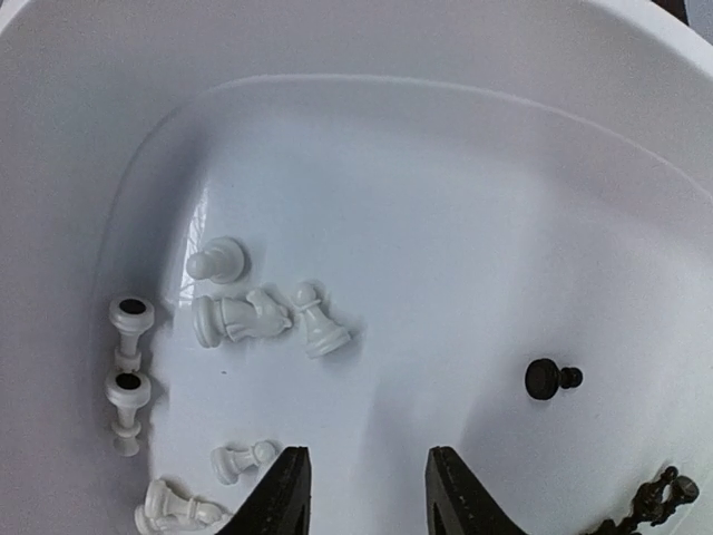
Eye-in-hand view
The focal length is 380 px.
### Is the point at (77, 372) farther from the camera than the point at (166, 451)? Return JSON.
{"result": false}

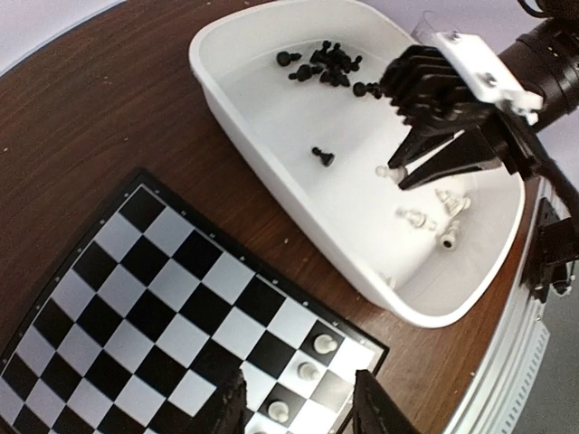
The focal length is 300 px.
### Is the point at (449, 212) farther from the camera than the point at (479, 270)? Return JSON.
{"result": true}

